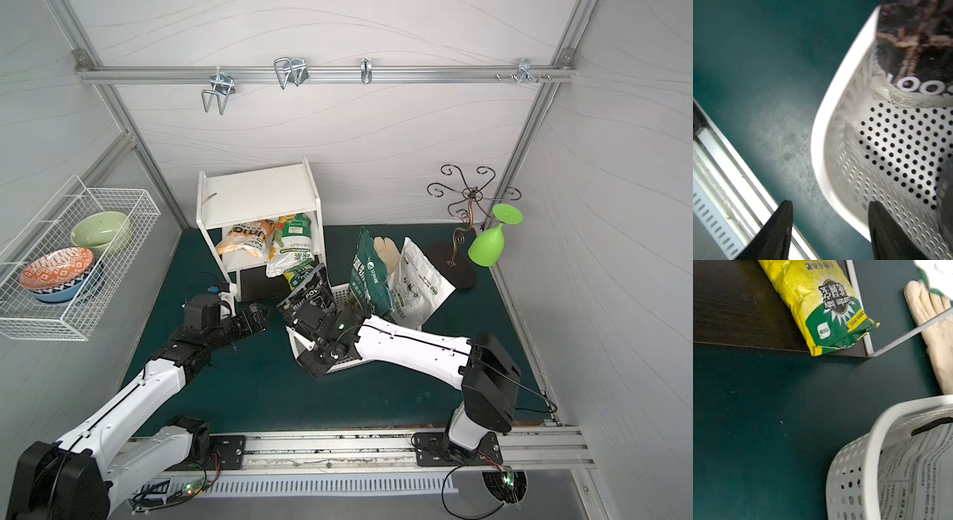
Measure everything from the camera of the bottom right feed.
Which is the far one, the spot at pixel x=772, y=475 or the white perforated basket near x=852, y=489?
spot at pixel x=772, y=475
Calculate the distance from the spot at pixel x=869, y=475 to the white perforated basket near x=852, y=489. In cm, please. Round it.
3
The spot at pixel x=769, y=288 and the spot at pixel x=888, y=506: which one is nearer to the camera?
spot at pixel x=888, y=506
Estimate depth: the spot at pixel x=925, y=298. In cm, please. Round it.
43
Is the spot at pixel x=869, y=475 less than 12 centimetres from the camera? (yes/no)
no
